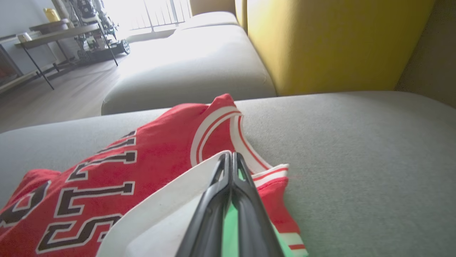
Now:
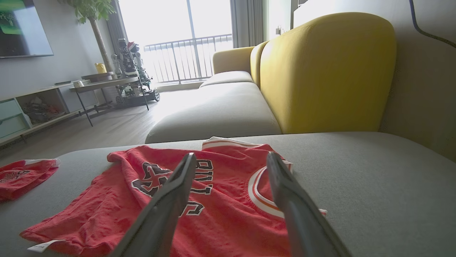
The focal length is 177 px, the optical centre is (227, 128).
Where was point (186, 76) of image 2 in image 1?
[159, 21]
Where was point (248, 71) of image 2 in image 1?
[233, 11]
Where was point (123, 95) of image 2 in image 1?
[86, 49]
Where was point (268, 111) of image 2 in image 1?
[258, 63]
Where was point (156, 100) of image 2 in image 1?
[126, 52]
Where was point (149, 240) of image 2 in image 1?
on the gripper
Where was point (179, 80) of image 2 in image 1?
[152, 27]
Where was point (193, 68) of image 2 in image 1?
[167, 10]
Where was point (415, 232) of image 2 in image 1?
out of view
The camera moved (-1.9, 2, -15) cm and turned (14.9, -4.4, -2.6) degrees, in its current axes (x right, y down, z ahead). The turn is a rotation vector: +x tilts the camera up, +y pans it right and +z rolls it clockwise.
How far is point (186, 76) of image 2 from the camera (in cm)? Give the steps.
In image 1: (159, 21)
Lens distortion: small
Without the rotation = (159, 21) rotated by (-14.9, 4.4, 2.6) degrees = (184, 76)
Shift in x = 184 - 186 = -2 px, too small to triangulate
Depth by eye ~ 376.9 cm
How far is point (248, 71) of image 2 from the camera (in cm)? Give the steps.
In image 1: (233, 11)
Lens distortion: small
Without the rotation = (233, 11) rotated by (-14.9, 4.4, 2.6) degrees = (249, 69)
Shift in y = 69 - 71 = -2 px, too small to triangulate
Depth by eye ~ 260.1 cm
